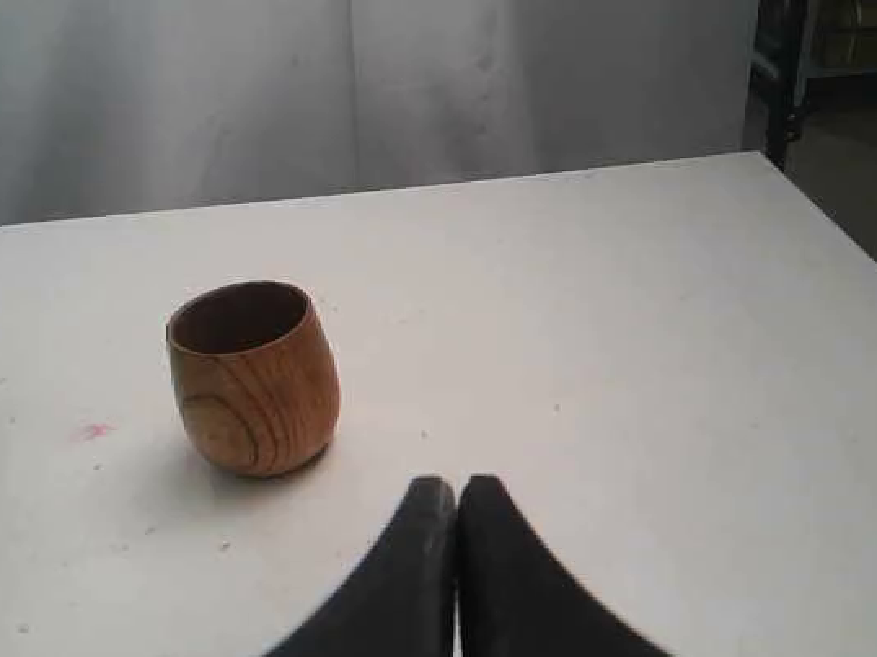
**Say the depth of the wooden cup. Tell me briefly.**
The estimated depth of the wooden cup from the camera is 34.7 cm.

**Any idea how wide the wooden cup is? Tell me briefly.**
The span of the wooden cup from edge to edge is 7.3 cm.

